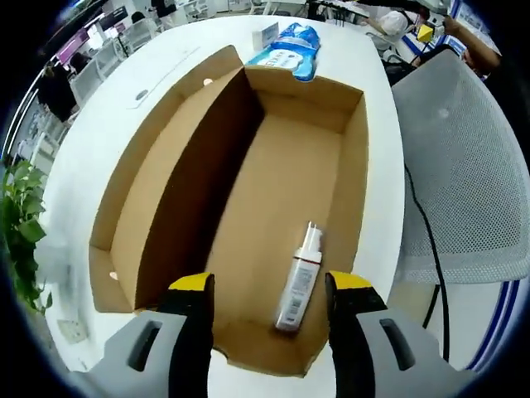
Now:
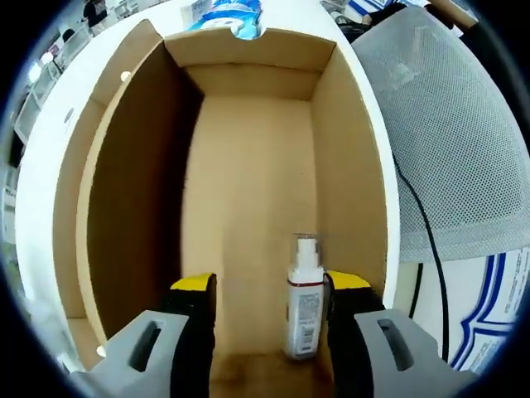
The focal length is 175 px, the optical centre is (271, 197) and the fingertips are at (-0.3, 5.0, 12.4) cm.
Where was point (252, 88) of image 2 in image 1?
[301, 116]
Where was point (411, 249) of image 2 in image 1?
[418, 270]
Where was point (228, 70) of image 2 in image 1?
[286, 100]
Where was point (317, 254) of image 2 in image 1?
[320, 242]
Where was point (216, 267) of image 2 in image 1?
[244, 245]
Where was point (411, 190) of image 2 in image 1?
[423, 215]
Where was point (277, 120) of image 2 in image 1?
[315, 145]
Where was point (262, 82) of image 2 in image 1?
[309, 113]
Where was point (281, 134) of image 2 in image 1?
[315, 156]
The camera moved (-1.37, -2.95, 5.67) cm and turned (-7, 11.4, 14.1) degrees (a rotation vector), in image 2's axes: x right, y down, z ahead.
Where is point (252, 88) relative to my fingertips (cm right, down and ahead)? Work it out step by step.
Same point in image 1: (301, 116)
Lens distortion: too large to triangulate
Depth ≈ 16.2 cm
Right of the camera ≈ -2.1 cm
Down from the camera ≈ -11.7 cm
Offset = (right, down, depth) − fingertips = (-2.1, -11.7, 16.2) − (-0.3, 5.0, 12.4) = (-1.8, -16.7, 3.8) cm
If I closed now, would that point be between the fingertips? no
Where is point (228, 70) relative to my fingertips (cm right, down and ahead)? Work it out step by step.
Same point in image 1: (286, 100)
Lens distortion: too large to triangulate
Depth ≈ 13.4 cm
Right of the camera ≈ -4.1 cm
Down from the camera ≈ -12.2 cm
Offset = (right, down, depth) − fingertips = (-4.1, -12.2, 13.4) − (-0.3, 5.0, 12.4) = (-3.8, -17.2, 1.0) cm
If I closed now, would that point be between the fingertips? no
